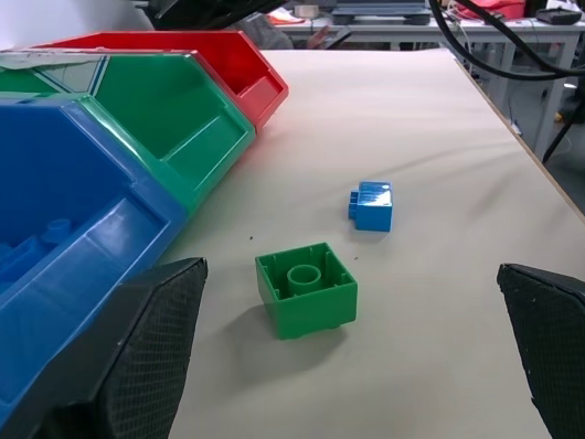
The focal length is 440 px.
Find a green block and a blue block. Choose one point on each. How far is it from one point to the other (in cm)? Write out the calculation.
Green block: at (307, 288), depth ≈ 16.9 cm
Blue block: at (371, 202), depth ≈ 24.1 cm
Gap across the image ≈ 5.3 cm
Depth gap = 24.1 − 16.9 = 7.2 cm
Distance = √(gap across the image² + depth gap²) = √(5.3² + 7.2²) = 8.9 cm
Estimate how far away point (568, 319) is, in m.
0.076
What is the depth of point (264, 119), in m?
0.323
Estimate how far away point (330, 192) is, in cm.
28.0
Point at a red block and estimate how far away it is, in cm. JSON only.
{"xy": [229, 56], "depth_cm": 38.4}
